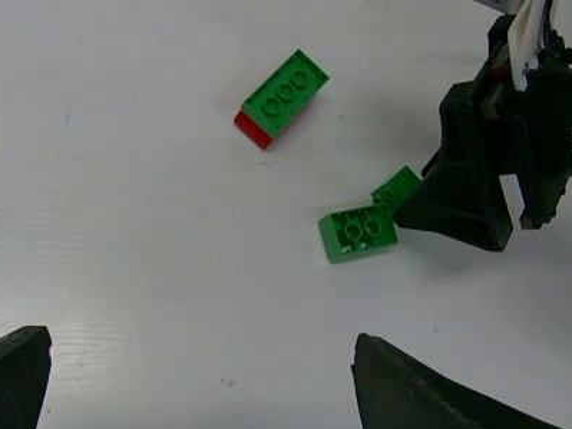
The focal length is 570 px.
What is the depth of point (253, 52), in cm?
42.9
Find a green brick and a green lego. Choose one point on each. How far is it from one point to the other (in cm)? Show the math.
Green brick: at (296, 82), depth ≈ 39.7 cm
Green lego: at (400, 188), depth ≈ 40.3 cm
Gap across the image ≈ 10.6 cm
Depth gap = 40.3 - 39.7 = 0.6 cm
Straight-line distance = √(gap across the image² + depth gap²) = √(10.6² + 0.6²) = 10.6 cm
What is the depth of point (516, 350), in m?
0.431
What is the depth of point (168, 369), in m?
0.369
